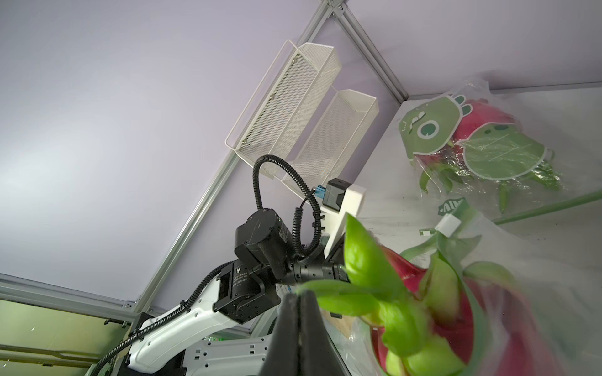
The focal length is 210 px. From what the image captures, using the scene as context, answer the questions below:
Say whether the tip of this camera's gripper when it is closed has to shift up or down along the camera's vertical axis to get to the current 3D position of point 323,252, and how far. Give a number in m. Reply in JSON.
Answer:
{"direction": "down", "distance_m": 0.036}

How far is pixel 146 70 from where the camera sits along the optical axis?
49.3 centimetres

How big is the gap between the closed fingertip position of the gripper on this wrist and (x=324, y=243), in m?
0.198

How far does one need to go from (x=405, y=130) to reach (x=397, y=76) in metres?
0.288

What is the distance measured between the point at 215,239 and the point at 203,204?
11.6 cm

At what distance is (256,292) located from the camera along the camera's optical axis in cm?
29.7

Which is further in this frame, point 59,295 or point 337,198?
point 59,295

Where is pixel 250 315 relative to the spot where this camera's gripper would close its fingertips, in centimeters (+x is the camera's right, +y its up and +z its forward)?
(-7.0, -12.9, 21.3)

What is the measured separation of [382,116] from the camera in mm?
779

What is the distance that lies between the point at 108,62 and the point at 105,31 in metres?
0.056

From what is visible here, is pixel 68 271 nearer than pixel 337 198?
No

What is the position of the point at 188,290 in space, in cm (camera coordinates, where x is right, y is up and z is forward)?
(-34.4, -31.4, 66.5)

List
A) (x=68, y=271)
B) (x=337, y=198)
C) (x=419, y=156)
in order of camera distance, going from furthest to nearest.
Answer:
1. (x=68, y=271)
2. (x=419, y=156)
3. (x=337, y=198)

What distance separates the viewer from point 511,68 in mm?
470

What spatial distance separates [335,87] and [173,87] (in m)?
0.462

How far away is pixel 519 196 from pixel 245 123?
0.622 meters

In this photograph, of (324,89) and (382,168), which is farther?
(382,168)

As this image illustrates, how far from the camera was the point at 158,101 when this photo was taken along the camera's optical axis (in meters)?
0.517

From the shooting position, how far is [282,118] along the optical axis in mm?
618

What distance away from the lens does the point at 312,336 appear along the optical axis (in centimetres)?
6.8

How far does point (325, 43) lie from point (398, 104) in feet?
1.164

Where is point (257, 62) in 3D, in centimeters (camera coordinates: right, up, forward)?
(-10.8, 30.8, 57.7)

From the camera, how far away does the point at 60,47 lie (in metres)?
0.432

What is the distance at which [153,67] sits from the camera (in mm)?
497

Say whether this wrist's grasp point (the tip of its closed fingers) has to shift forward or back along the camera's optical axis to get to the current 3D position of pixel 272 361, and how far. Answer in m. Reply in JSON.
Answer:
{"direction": "back", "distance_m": 0.035}

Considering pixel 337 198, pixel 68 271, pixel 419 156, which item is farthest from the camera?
pixel 68 271

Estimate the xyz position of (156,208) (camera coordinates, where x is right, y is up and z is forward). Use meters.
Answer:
(-0.385, -0.064, 0.575)
